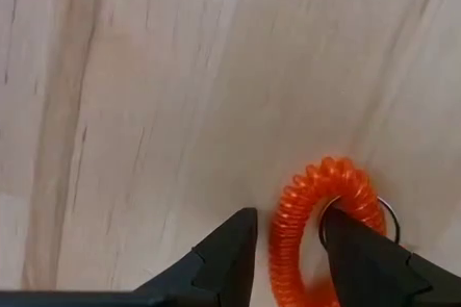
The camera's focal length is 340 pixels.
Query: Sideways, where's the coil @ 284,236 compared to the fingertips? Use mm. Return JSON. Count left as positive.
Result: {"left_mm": 4}
